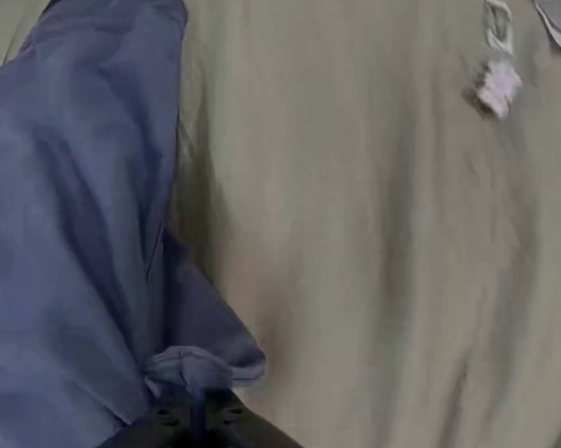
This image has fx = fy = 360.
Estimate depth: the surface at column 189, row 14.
Close to 25.3 cm.
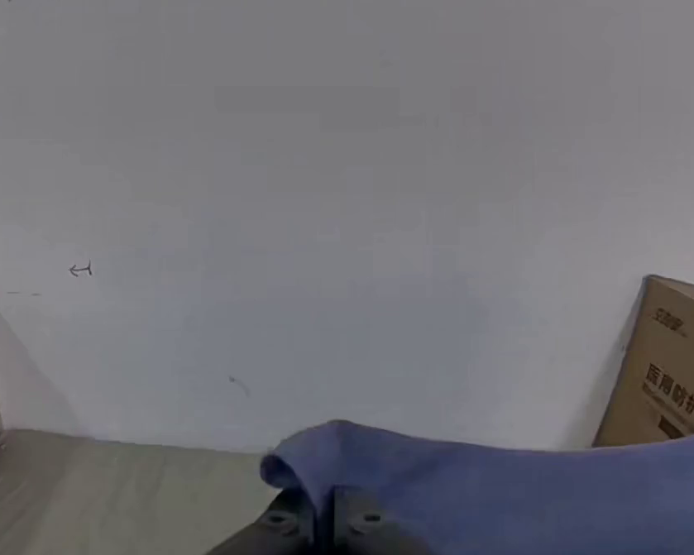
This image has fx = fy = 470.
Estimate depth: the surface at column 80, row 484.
Close to 76.4 cm.
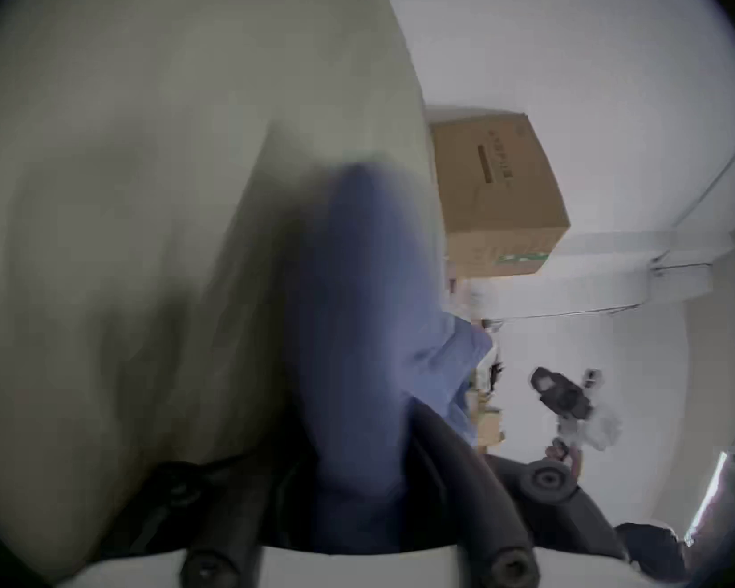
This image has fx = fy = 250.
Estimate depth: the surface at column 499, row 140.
Close to 87.9 cm.
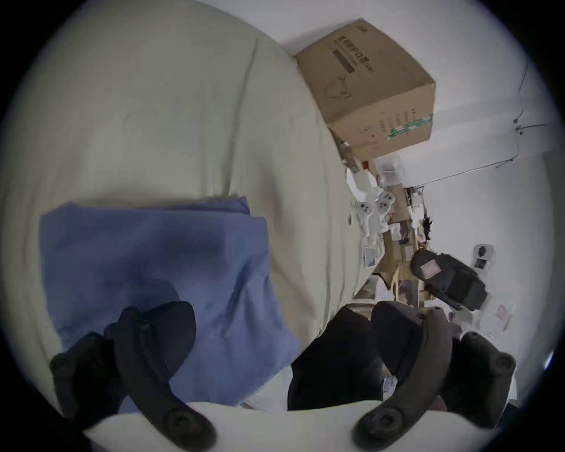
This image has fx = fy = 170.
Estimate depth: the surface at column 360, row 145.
Close to 73.2 cm.
